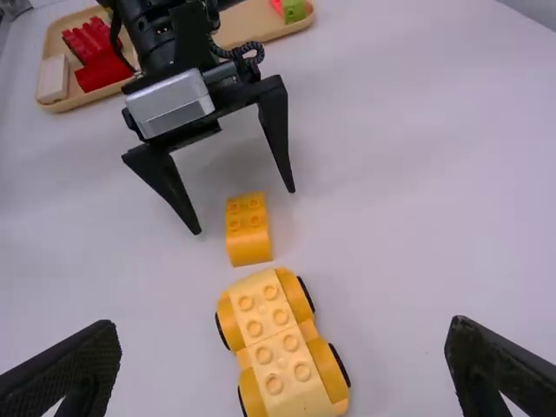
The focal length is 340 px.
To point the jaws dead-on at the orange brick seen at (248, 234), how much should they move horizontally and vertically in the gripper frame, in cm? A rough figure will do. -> left: 2 and down: 5
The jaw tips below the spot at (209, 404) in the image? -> no
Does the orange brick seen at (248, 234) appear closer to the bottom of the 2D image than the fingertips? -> no
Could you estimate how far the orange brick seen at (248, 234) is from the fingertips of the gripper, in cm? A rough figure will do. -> 16
